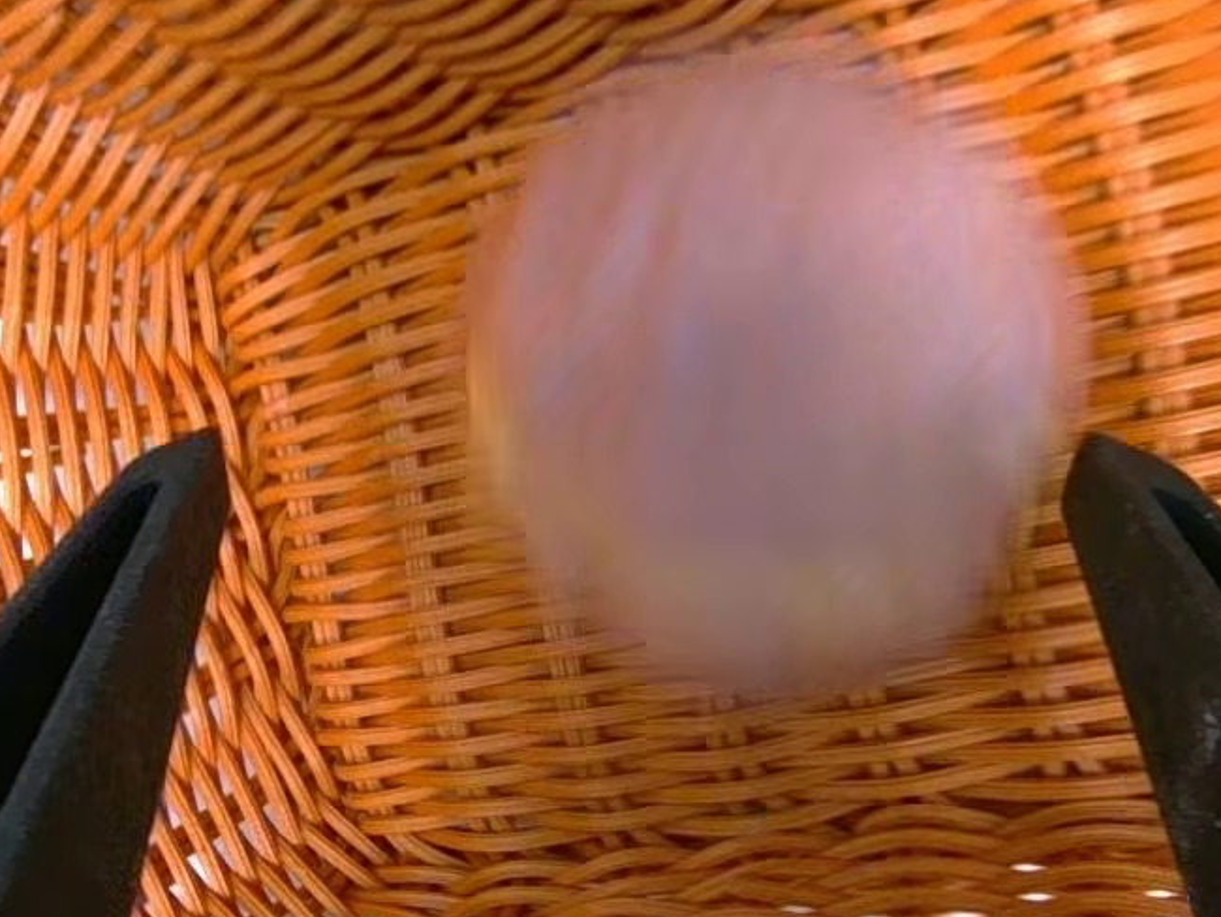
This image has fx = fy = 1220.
> How wide should I open the fingers to get around the round pinkish-brown bun at (769, 373) (centimeters)? Leave out the unit.
9.3
> How far is the round pinkish-brown bun at (769, 373) from where the picture was taken (centimeters)? Leave out the unit.
17.7
